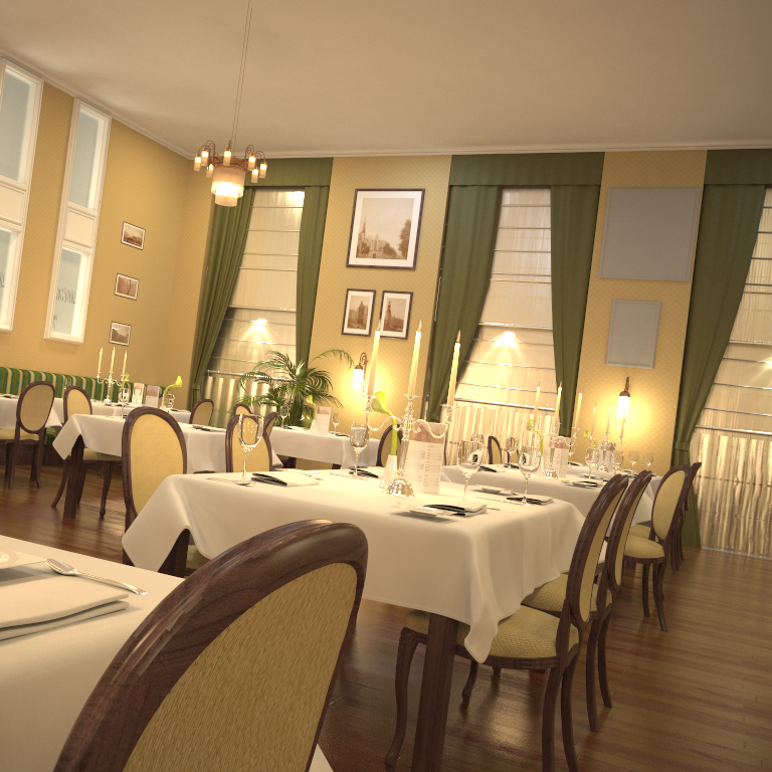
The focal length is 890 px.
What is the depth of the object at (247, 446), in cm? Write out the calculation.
Endpoints: (246, 413), (248, 484)
Real size ≈ 23.8 cm
Apparent size = sqrt((248 - 246)^2 + (484 - 413)^2) = 71 px
Depth = focal length * real size / apparent size = 890 * 23.8 / 71 = 298.3 cm
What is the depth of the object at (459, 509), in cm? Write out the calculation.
Endpoints: (425, 507), (487, 506)
Real size ≈ 20.2 cm
Apparent size = sqrt((487 - 425)^2 + (507 - 506)^2) = 62 px
Depth = focal length * real size / apparent size = 890 * 20.2 / 62 = 290.0 cm
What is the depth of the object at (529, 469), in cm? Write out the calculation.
Endpoints: (524, 446), (524, 503)
Real size ≈ 22.7 cm
Apparent size = 503 - 446 = 57 px
Depth = focal length * real size / apparent size = 890 * 22.7 / 57 = 354.4 cm
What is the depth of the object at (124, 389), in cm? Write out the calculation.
Endpoints: (125, 373), (124, 405)
Real size ≈ 37.2 cm
Apparent size = sqrt((125 - 124)^2 + (405 - 373)^2) = 32 px
Depth = focal length * real size / apparent size = 890 * 37.2 / 32 = 1034.6 cm
